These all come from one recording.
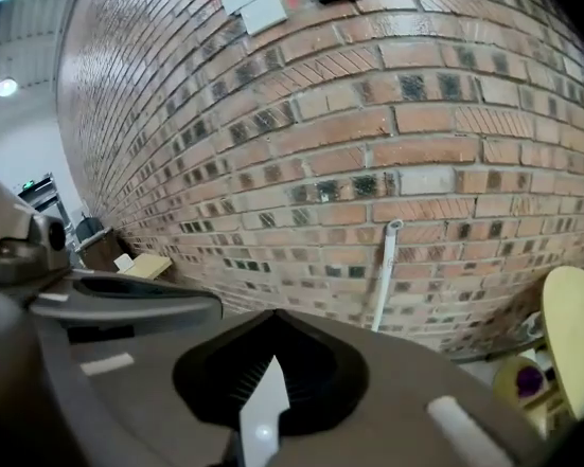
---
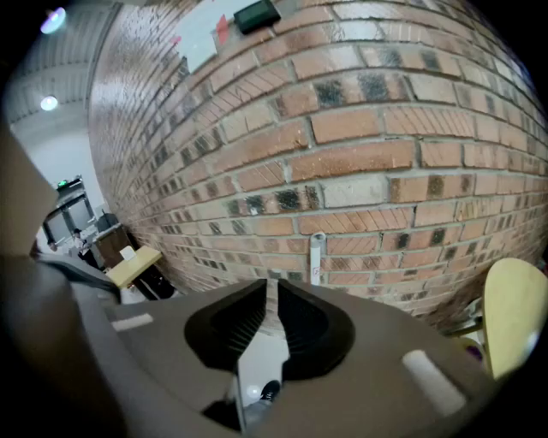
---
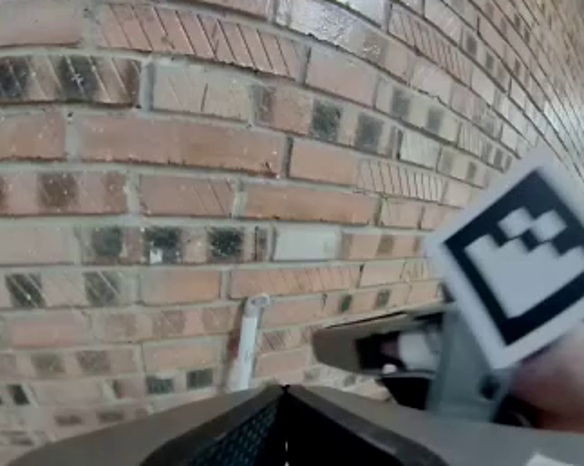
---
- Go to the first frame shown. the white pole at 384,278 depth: 367 mm
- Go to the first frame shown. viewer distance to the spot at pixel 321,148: 293 mm
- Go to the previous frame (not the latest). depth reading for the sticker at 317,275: 292 mm
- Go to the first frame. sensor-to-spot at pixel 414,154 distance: 239 mm
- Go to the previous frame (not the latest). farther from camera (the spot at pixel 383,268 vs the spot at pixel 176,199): the spot at pixel 176,199
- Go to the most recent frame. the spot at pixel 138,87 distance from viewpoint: 241 mm
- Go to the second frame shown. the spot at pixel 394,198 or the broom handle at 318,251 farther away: the broom handle at 318,251
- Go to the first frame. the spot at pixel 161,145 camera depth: 404 mm
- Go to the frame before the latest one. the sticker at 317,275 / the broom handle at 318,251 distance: 72 mm
